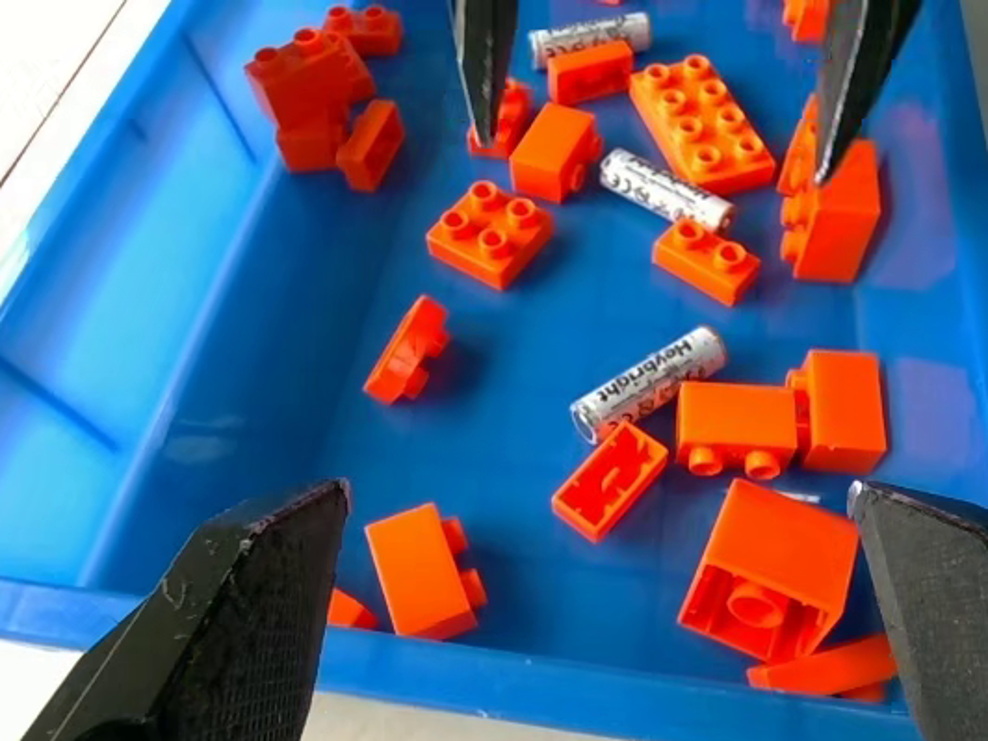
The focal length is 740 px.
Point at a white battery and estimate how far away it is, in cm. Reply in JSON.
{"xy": [649, 385], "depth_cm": 19.9}
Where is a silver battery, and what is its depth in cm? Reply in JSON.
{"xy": [548, 41], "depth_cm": 26.5}
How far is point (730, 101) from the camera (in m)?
0.252
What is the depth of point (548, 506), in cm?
19.7
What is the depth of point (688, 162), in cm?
23.9
